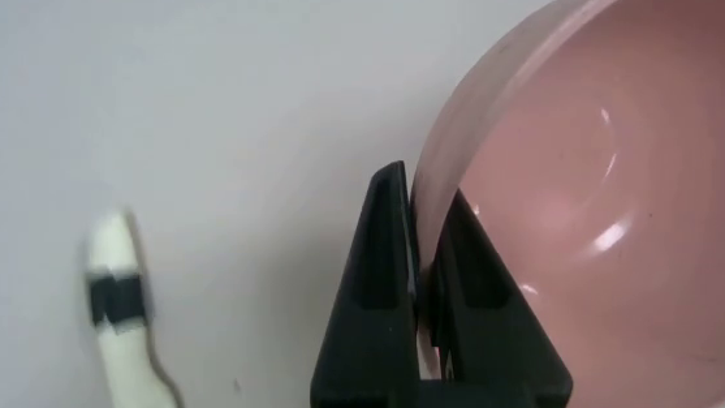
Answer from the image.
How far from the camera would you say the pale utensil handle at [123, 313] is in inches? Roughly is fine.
Depth: 8 inches.
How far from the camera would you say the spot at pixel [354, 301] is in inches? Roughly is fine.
Depth: 3 inches.
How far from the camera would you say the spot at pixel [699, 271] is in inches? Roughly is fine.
Depth: 6 inches.
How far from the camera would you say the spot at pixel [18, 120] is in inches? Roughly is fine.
Depth: 10 inches.
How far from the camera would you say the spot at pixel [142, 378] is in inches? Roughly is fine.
Depth: 8 inches.
